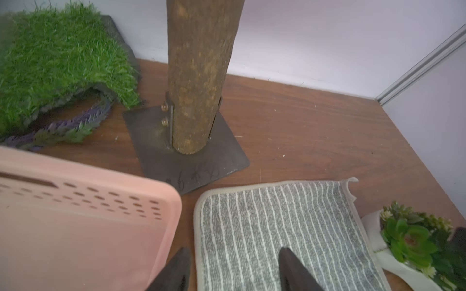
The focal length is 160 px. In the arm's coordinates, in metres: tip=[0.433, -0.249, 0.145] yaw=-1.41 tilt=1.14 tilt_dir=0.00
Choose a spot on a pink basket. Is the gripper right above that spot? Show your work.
Pink basket: pixel (89, 221)
Where the gripper would land: (198, 263)
Offset right in the image ≈ -0.118 m
Offset up in the image ≈ 0.032 m
Image right, in the arm's axes = (cos(yaw), sin(yaw)) = (cos(-1.41), sin(-1.41)) = (0.160, -0.987)
Image up, in the arm's axes = (-sin(yaw), cos(yaw)) = (0.987, 0.160)
Move = offset right × image right + offset up × image up = -0.118 × (0.160, -0.987) + 0.032 × (0.987, 0.160) = (0.013, 0.122) m
Goal = tip + move = (0.433, -0.249) + (0.013, 0.122) = (0.446, -0.127) m
Length of the move = √(0.013² + 0.122²) = 0.123 m
Lined up (within 0.02 m)? 0.123 ≥ 0.02, so no
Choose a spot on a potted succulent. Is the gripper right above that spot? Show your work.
Potted succulent: pixel (413, 247)
Where the gripper would land: (198, 263)
Offset right in the image ≈ 0.266 m
Offset up in the image ≈ 0.017 m
Image right, in the arm's axes = (cos(yaw), sin(yaw)) = (cos(-1.41), sin(-1.41)) = (0.160, -0.987)
Image up, in the arm's axes = (-sin(yaw), cos(yaw)) = (0.987, 0.160)
Move = offset right × image right + offset up × image up = 0.266 × (0.160, -0.987) + 0.017 × (0.987, 0.160) = (0.059, -0.260) m
Goal = tip + move = (0.433, -0.249) + (0.059, -0.260) = (0.492, -0.509) m
Length of the move = √(0.059² + (-0.260)²) = 0.267 m
Lined up (within 0.02 m)? 0.267 ≥ 0.02, so no
